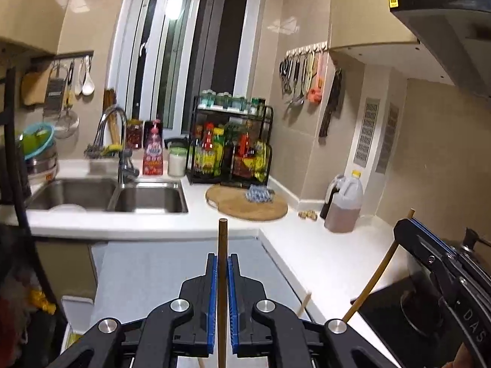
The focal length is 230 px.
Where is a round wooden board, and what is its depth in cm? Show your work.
Position in the image: (230, 201)
Edges: (206, 198), (287, 211)
Size in pixels = √((287 - 206)² + (211 - 198)²) = 82 px
Physical size ≈ 33.1 cm
Depth = focal length × physical size / size in pixels = 230 × 33.1 / 82 = 92.8 cm
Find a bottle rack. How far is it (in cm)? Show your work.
Position in the image: (265, 121)
Edges: (188, 139), (271, 148)
Size in pixels = √((271 - 188)² + (148 - 139)²) = 83 px
Physical size ≈ 41.1 cm
Depth = focal length × physical size / size in pixels = 230 × 41.1 / 83 = 113.9 cm
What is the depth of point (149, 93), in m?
1.108
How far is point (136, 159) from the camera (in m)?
1.116
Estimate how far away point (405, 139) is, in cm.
71.9
